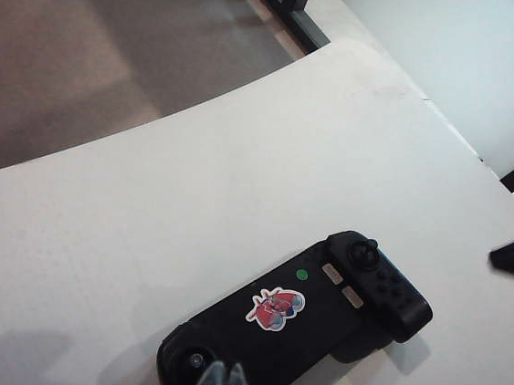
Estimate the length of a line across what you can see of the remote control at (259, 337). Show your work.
Actual size ≈ 21.5 cm
Edge pixels: (160, 383), (402, 273)
Apparent size = √((402 − 160)² + (383 − 273)²) = 266 px
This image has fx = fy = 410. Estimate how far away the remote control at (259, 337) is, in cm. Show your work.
Distance = focal length × actual size ÷ apparent size = 410 × 21.5 ÷ 266 = 33.1 cm
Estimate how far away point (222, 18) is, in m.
1.652
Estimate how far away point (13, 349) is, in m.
0.286
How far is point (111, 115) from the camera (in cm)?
129.4
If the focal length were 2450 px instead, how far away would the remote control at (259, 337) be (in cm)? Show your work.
Distance = focal length × actual size ÷ apparent size = 2450 × 21.5 ÷ 266 = 198.0 cm
